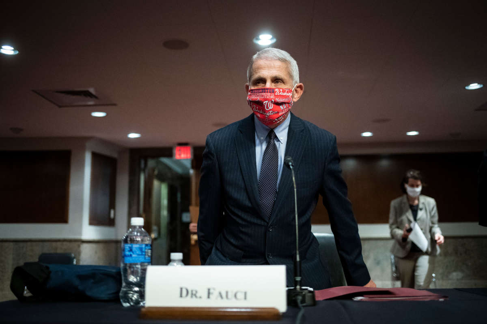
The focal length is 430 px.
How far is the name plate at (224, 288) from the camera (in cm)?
91.3
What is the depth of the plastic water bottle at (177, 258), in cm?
128.2
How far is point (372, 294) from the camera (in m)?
1.15
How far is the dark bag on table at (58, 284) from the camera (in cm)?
116.0
